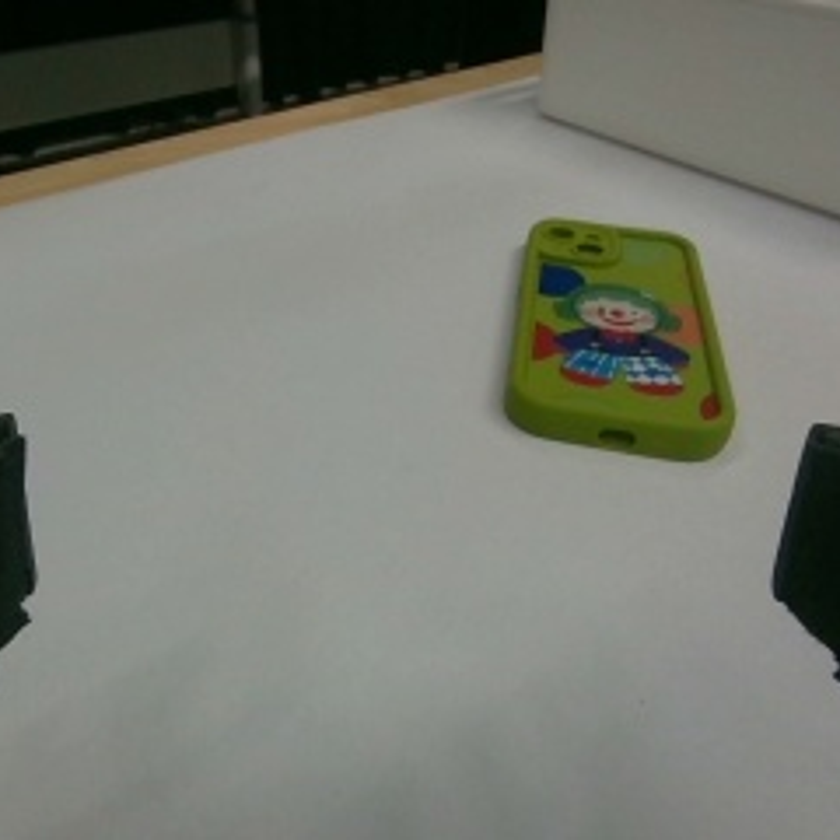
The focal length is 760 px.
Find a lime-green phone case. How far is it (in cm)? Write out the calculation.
Location: (617, 376)
Opposite edges: (519, 324), (723, 353)
Size in pixels = sqrt((723 - 519)^2 + (353 - 324)^2) = 206 px
Actual size ≈ 7.5 cm
Distance = focal length * actual size / size in pixels = 760 * 7.5 / 206 = 27.7 cm
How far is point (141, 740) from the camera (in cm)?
17.9
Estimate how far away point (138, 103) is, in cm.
177.2
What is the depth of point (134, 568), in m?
0.219
